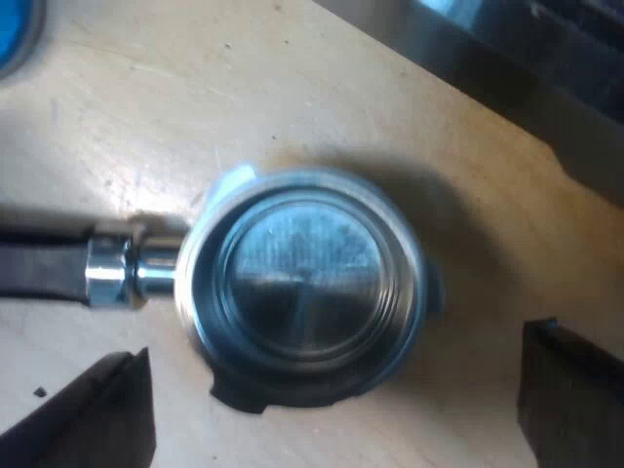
How far back from the lens is the basket at (302,283)?
(A) 63 millimetres
(B) 241 millimetres
(C) 154 millimetres
(D) 99 millimetres
Answer: C
How far back from the lens is point (228,373)?
(A) 80 millimetres
(B) 148 millimetres
Answer: B
How far back from the lens is point (342,135)?
(A) 19 millimetres
(B) 39 millimetres
(C) 173 millimetres
(D) 82 millimetres
Answer: C
